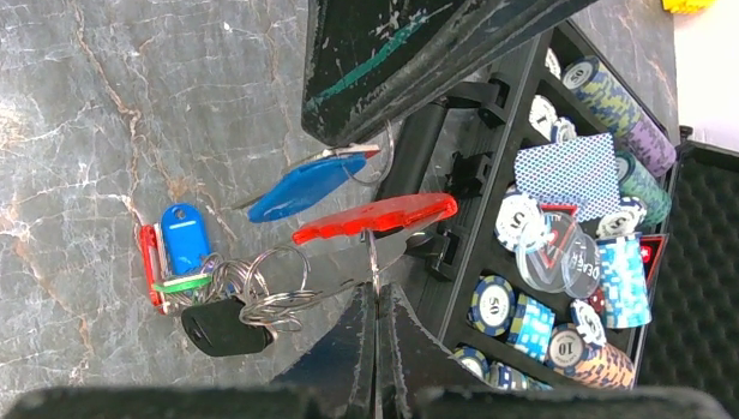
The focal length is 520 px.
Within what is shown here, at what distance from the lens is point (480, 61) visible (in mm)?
100

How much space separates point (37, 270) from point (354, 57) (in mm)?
229

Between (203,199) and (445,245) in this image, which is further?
(445,245)

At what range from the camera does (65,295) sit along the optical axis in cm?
26.3

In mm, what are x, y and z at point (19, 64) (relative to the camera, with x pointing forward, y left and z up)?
(265, 174, 72)

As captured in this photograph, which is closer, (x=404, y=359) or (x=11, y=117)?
(x=404, y=359)

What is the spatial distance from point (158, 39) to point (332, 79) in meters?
0.23

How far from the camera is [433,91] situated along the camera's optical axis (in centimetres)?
10.7

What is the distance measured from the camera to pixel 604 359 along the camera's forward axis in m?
0.38

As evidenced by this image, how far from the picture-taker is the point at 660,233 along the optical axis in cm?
44.5

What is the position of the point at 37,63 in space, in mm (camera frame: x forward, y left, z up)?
(269, 168, 74)

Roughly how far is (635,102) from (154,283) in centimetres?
39.5

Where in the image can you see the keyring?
[374,217]

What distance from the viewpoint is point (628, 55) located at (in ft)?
1.85

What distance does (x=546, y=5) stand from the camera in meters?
0.09

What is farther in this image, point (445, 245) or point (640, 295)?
point (640, 295)

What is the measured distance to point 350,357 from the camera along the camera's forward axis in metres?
0.09

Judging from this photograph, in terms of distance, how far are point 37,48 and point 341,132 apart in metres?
0.23
